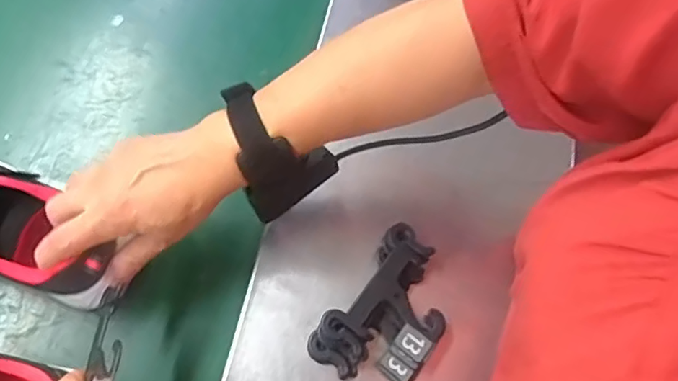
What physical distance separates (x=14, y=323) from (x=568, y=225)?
0.394 m

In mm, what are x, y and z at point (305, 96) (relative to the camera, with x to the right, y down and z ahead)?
(-22, -59, 346)

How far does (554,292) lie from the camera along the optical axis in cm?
27.7

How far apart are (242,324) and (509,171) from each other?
332mm

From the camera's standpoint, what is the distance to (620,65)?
273 millimetres

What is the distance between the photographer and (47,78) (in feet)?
1.593

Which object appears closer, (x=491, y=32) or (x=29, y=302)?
(x=491, y=32)

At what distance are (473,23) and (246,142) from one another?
151 mm

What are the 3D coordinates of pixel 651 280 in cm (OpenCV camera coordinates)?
(12.2, 3.5, 23.5)

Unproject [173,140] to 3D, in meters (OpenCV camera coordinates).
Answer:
(-0.112, -0.033, 0.364)

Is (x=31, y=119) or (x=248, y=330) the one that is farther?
(x=31, y=119)

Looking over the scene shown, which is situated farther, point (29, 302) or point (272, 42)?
point (272, 42)

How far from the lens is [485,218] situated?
24.57 inches

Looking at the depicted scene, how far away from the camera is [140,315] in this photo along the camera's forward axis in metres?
0.440

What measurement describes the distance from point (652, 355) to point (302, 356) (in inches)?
9.64

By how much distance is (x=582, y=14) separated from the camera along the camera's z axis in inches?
11.05

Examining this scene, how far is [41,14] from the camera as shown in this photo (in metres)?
0.516

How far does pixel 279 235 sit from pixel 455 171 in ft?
0.763

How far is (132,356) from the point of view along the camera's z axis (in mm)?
428

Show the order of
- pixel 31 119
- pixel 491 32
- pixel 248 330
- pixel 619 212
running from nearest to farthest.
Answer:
1. pixel 619 212
2. pixel 491 32
3. pixel 248 330
4. pixel 31 119

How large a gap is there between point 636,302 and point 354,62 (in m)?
0.193

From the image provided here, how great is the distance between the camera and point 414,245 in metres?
0.431

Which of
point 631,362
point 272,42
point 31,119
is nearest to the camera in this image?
point 631,362
